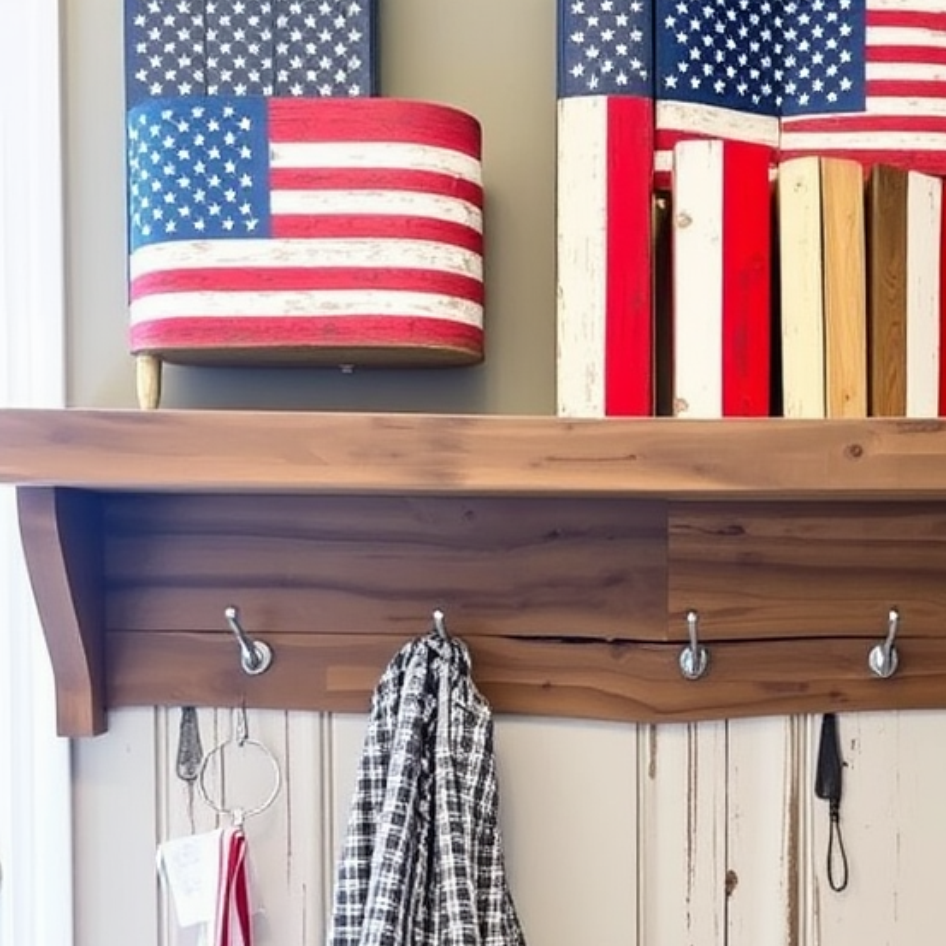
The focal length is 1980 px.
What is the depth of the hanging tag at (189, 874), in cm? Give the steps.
Edges: (191, 834), (190, 930)
Actual size ≈ 10.2 cm
Size in the image = √((191 - 190)² + (930 - 834)²) = 96 px
Distance = focal length × actual size / size in the image = 1980 × 10.2 / 96 = 210.4 cm
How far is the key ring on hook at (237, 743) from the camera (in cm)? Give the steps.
Edges: (238, 708), (238, 828)
Actual size ≈ 13.2 cm
Size in the image = 828 - 708 = 120 px
Distance = focal length × actual size / size in the image = 1980 × 13.2 / 120 = 217.8 cm
